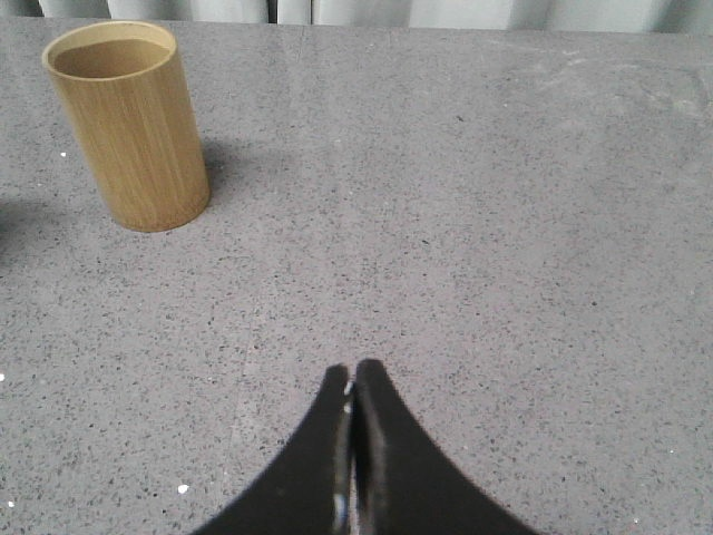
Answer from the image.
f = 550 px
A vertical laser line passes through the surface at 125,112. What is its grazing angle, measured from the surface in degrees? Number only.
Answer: 1
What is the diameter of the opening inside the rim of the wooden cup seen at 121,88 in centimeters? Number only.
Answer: 7.7
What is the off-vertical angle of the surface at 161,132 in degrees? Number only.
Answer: 2
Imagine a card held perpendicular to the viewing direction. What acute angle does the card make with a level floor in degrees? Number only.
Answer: 42
